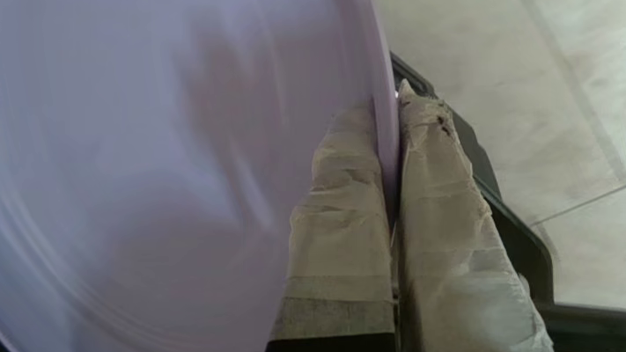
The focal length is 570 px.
point [261, 93] camera range (centimetres):
16.1
point [99, 77] distance to camera (centimetres):
18.8
point [201, 151] distance from viewpoint (centimetres):
18.2
the plate seen at [110, 116] depth estimate (centimetres):
19.2
